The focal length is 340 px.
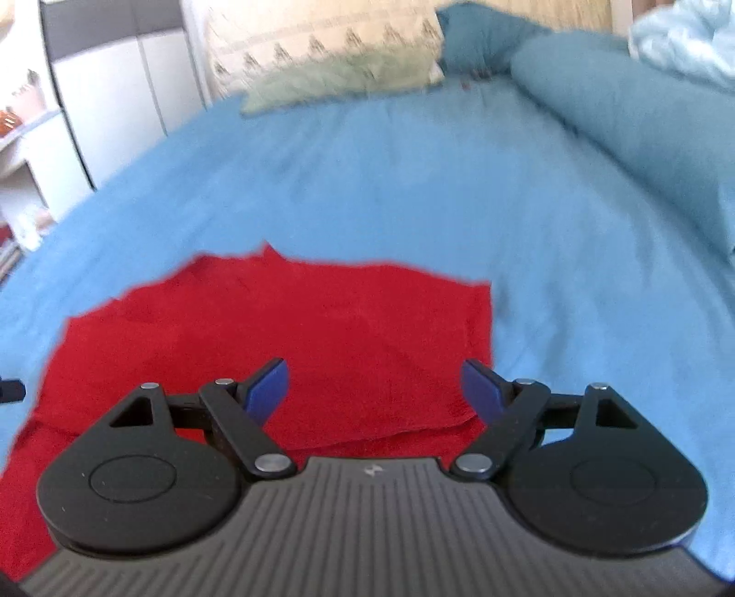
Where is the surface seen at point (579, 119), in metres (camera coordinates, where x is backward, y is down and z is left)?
(-0.509, -0.342, -0.391)

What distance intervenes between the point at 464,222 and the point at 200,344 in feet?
1.00

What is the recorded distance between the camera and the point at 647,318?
23.3cm

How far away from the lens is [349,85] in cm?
98.2

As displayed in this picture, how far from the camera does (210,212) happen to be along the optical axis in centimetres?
48.9

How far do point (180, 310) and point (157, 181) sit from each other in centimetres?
58.2

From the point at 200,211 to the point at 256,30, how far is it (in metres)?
1.10

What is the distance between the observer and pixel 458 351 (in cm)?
24.1

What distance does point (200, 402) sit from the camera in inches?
3.32

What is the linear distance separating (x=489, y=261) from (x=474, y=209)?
108mm

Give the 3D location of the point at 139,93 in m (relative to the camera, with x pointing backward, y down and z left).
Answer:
(-1.086, -0.935, 1.074)

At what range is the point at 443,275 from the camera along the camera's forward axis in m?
0.31

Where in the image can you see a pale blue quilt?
[684, 41]

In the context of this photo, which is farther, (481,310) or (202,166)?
(202,166)

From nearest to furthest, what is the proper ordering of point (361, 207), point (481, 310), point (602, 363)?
point (602, 363) → point (481, 310) → point (361, 207)

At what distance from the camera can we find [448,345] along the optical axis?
24.6cm

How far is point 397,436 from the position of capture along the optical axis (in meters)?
0.20

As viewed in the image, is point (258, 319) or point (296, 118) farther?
point (296, 118)
